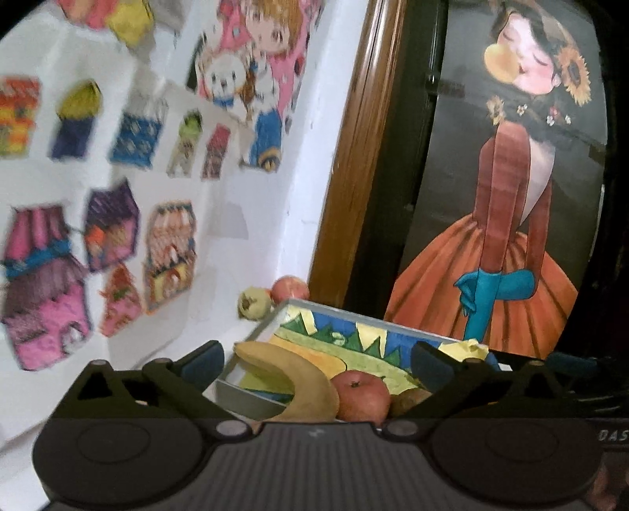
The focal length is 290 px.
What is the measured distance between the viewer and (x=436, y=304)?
0.750 metres

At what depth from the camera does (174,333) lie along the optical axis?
0.297 metres

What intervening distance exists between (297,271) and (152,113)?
1.406 feet

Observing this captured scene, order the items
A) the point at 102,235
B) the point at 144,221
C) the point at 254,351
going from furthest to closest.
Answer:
the point at 254,351 > the point at 144,221 > the point at 102,235

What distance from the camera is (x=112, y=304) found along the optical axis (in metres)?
0.193

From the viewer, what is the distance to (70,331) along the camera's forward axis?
0.154 metres

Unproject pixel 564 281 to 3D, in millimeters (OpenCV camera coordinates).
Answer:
(741, 24, 638)

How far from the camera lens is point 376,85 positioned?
462 mm

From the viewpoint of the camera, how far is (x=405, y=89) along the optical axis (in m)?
0.633

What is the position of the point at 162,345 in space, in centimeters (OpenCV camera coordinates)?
(-17.0, 7.9, 28.2)

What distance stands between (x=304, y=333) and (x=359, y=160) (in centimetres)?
32.3

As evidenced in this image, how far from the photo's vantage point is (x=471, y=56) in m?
0.560

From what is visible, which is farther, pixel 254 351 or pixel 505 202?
pixel 505 202

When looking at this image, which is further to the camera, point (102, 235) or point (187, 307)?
point (187, 307)

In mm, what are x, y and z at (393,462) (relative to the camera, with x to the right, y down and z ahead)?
(14, 35, 44)

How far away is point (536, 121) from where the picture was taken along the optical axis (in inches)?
22.10

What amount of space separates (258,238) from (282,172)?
0.399 feet

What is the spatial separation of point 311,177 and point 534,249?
63.8 centimetres

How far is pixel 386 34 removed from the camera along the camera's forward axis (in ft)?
1.397

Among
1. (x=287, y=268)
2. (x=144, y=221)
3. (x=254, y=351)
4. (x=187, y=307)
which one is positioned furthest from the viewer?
(x=287, y=268)

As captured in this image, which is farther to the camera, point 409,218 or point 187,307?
point 409,218

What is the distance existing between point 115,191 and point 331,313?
38.0 centimetres

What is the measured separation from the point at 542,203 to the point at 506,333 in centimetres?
39.1
